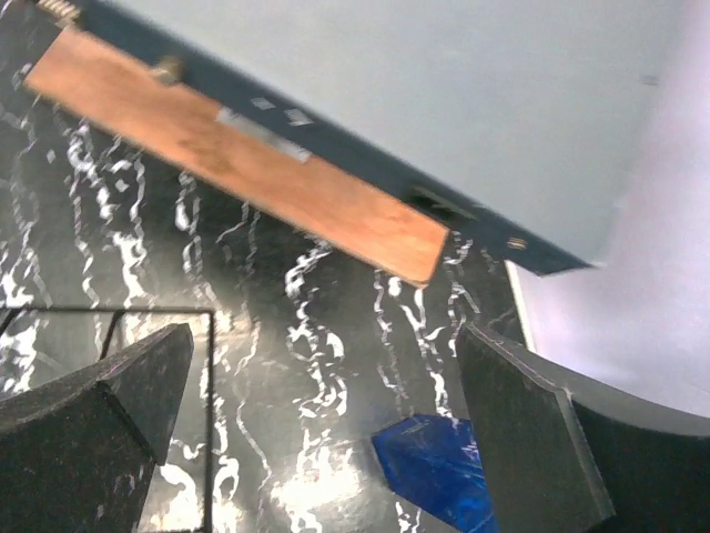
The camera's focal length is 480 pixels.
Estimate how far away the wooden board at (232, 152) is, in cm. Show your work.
Real size ≈ 44.1 cm
Opposite edges: (45, 54), (438, 260)
Size in pixels = sqrt((438 - 45)^2 + (260 - 54)^2) = 444 px
Depth = focal length * real size / size in pixels = 480 * 44.1 / 444 = 47.7 cm
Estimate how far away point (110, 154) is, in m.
0.466
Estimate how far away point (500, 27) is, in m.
0.212
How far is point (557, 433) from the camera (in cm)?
8.5
